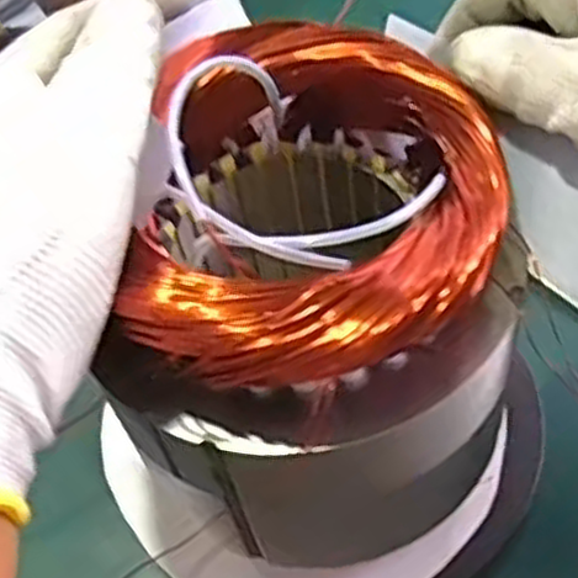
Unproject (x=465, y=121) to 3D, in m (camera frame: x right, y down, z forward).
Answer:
(0.056, -0.052, 0.283)

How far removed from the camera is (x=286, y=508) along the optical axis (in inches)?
12.92

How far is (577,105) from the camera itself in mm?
263

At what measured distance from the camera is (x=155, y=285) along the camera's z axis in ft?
0.860

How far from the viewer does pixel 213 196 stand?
33.8cm

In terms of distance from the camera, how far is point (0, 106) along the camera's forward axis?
26.7 cm

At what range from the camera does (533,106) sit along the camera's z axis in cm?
27.5

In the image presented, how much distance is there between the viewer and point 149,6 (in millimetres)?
279

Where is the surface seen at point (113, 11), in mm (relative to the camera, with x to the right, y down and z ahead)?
(-49, -79, 278)

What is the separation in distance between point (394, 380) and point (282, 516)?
0.074 metres

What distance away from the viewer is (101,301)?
0.831ft

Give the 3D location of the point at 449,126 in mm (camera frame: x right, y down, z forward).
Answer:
(51, -50, 284)

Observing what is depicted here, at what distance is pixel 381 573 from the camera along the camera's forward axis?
0.376 meters
